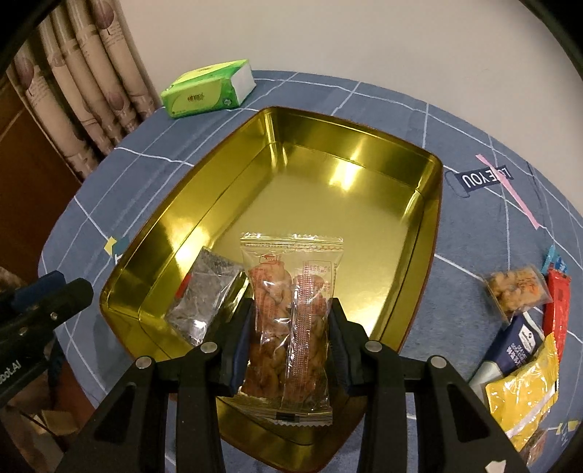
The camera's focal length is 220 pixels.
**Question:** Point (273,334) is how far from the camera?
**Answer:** 0.098 metres

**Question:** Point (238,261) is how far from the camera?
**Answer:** 0.169 metres

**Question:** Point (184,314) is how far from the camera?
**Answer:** 0.126 metres

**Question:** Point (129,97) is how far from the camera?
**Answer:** 0.503 metres

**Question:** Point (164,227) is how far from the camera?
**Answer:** 0.153 metres

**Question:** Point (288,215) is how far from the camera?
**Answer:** 0.185 metres

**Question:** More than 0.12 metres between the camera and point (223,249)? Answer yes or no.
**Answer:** Yes

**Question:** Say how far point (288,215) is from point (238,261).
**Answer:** 0.055 metres

